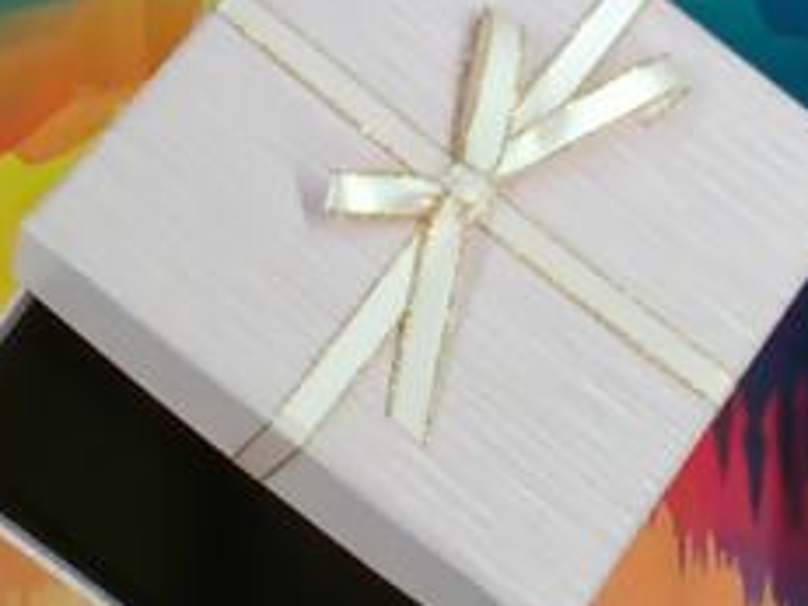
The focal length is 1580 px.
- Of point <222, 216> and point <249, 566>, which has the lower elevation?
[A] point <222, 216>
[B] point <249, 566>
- B
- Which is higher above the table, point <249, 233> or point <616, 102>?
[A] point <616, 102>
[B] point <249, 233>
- B
